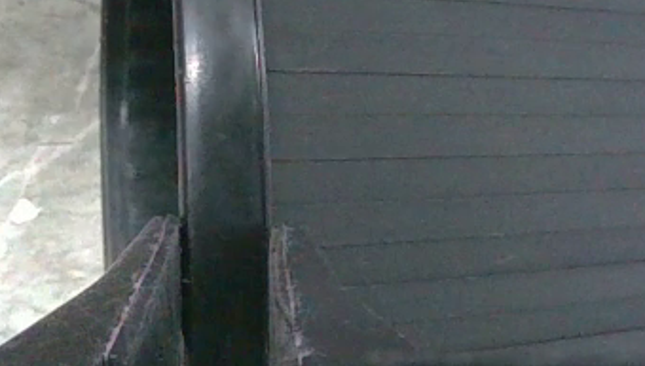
Hey, which is nearer the camera, the spot at x=6, y=112 or the spot at x=289, y=359? the spot at x=289, y=359
In this picture, how far from the camera is the spot at x=152, y=48? 254 mm
Camera distance of the spot at x=234, y=169? 137 mm
Give me the depth of the spot at x=190, y=340. 135 mm
what is distance between the spot at x=156, y=65 and the spot at x=152, y=48 6 mm
Work out how far the spot at x=18, y=21 is from the camera's viewpoint. 325 mm
